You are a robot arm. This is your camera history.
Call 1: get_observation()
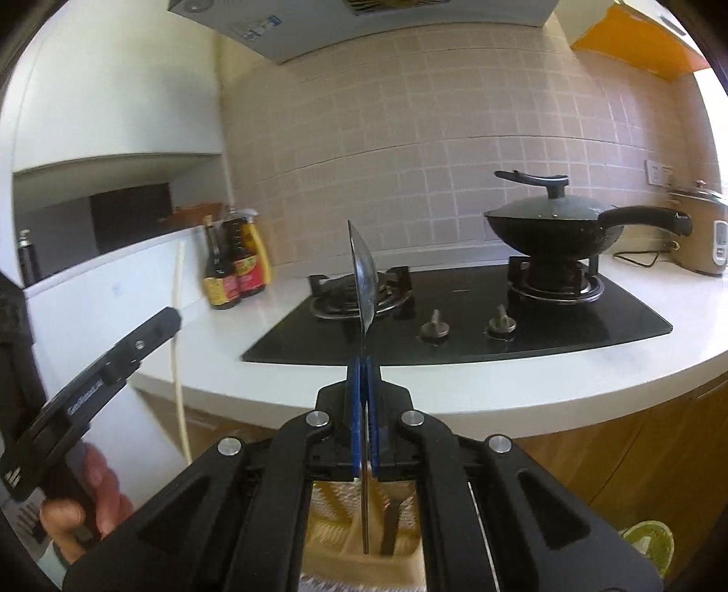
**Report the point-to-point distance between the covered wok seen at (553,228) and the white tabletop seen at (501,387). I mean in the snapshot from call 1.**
about 26.5 centimetres

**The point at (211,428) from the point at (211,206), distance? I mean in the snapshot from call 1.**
about 70.5 centimetres

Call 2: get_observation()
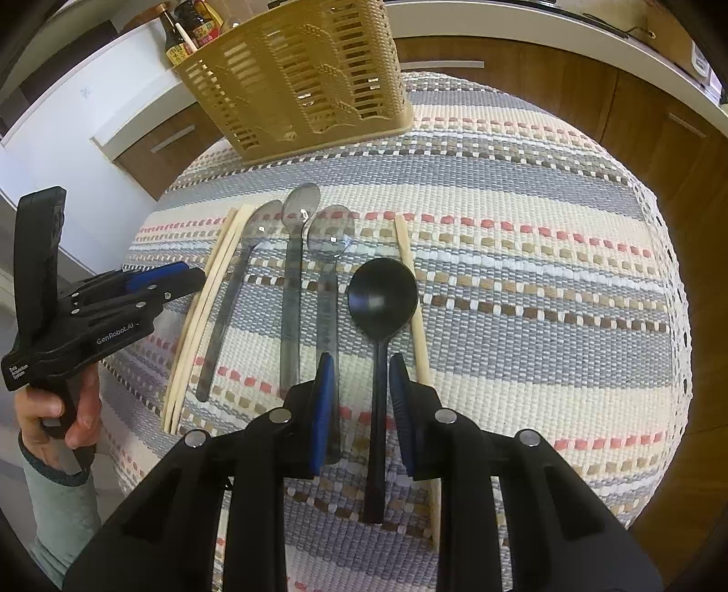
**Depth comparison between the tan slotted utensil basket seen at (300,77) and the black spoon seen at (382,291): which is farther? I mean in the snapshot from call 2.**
the tan slotted utensil basket

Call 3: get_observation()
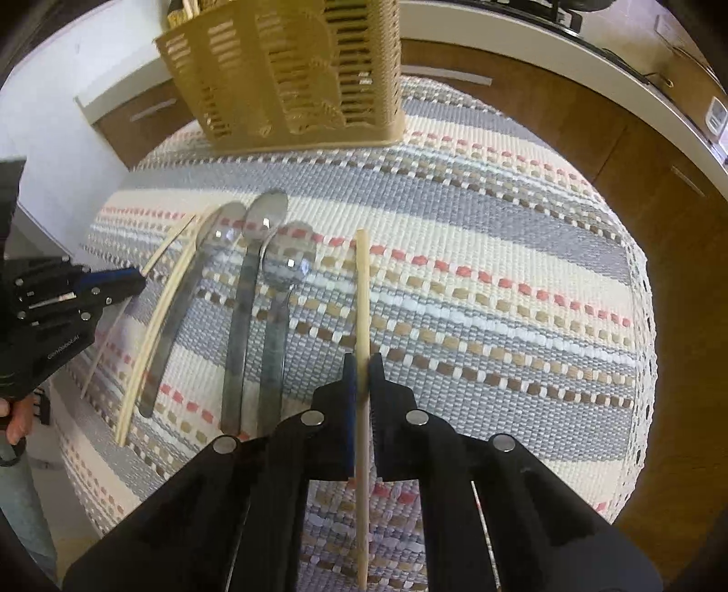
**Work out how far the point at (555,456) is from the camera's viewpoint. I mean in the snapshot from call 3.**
about 10.7 centimetres

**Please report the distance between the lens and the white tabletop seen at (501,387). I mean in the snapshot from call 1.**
about 27.1 centimetres

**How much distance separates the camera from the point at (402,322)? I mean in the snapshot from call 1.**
about 46.5 centimetres

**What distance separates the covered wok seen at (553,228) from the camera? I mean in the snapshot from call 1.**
about 35.3 centimetres

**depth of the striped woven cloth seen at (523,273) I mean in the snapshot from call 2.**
about 14.4 centimetres

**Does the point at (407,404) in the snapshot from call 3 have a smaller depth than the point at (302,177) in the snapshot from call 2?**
yes

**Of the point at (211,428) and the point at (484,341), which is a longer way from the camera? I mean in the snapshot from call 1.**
the point at (211,428)

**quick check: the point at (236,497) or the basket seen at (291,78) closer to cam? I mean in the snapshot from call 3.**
the point at (236,497)

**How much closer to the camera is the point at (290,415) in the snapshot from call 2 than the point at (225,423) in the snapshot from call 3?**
5.5 centimetres

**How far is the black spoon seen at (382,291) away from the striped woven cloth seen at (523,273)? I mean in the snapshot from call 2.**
about 8.5 centimetres

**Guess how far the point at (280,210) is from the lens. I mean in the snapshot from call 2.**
about 21.6 centimetres

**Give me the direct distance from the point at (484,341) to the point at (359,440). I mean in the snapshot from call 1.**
about 33.0 centimetres

